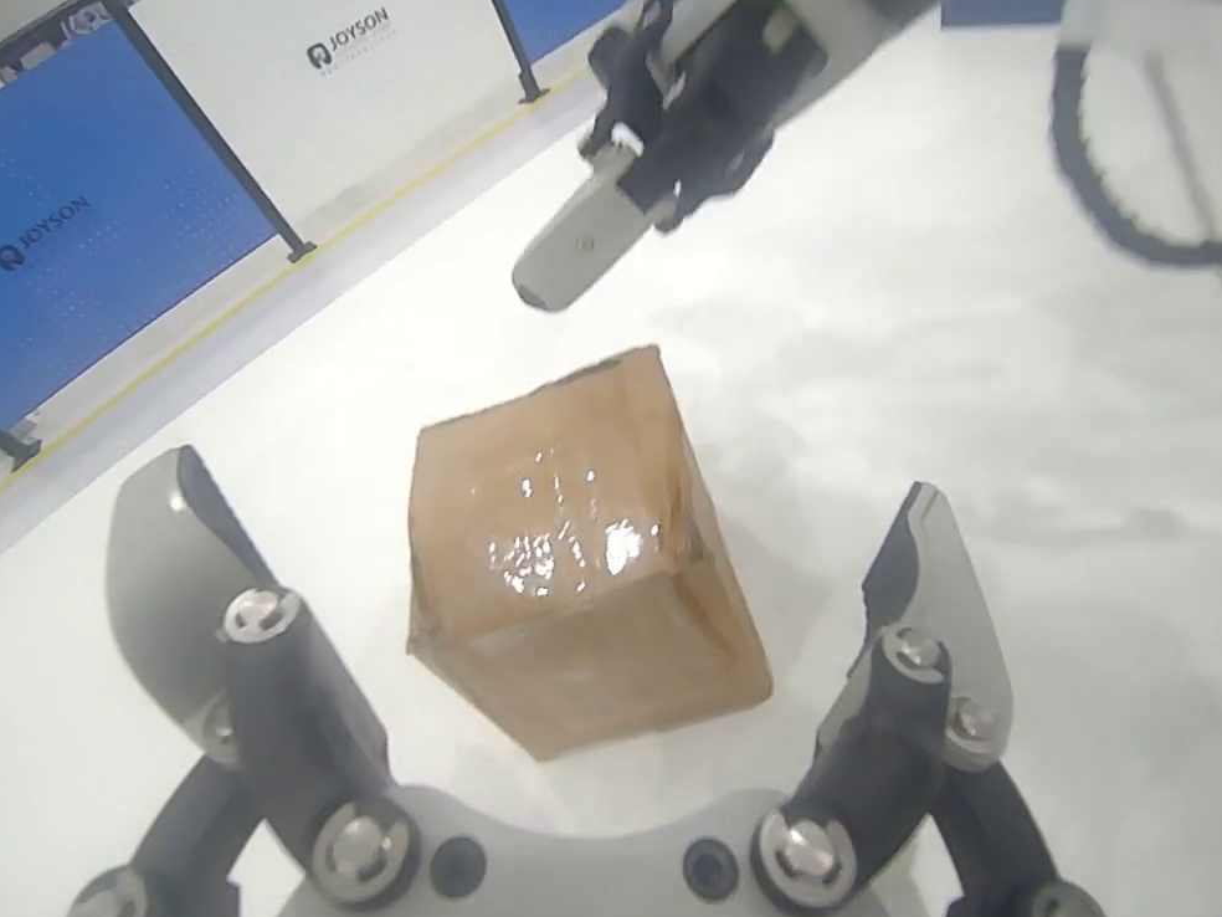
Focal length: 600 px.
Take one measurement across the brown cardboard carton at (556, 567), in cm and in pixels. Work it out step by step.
Physical size ≈ 10.3 cm
Endpoints: (499, 405), (617, 738)
Apparent size = √((617 - 499)² + (738 - 405)²) = 353 px
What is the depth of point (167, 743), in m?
0.252
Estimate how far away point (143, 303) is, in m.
2.521
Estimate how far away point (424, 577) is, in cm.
13.9
